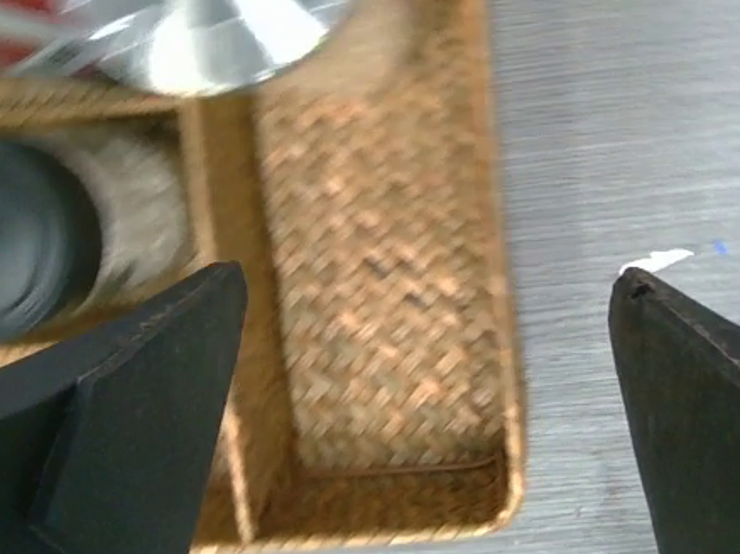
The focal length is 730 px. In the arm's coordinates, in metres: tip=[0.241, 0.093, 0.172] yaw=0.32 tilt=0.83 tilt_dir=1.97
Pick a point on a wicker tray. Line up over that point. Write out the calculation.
Wicker tray: pixel (342, 184)
Spot straight below the gripper: (460, 219)
Error right in the image ≈ -0.051 m
Error up in the image ≈ 0.015 m
Image right, in the arm's axes = (cos(yaw), sin(yaw)) = (cos(0.32), sin(0.32)) = (0.949, 0.315)
Image up, in the arm's axes = (-sin(yaw), cos(yaw)) = (-0.315, 0.949)
Move = error right × image right + error up × image up = -0.051 × (0.949, 0.315) + 0.015 × (-0.315, 0.949) = (-0.053, -0.002) m
Target = tip + move = (0.241, 0.093) + (-0.053, -0.002) = (0.188, 0.091) m
Length of the move = √((-0.053)² + (-0.002)²) = 0.053 m
Already lined up (within 0.02 m)? 0.053 ≥ 0.02, so no
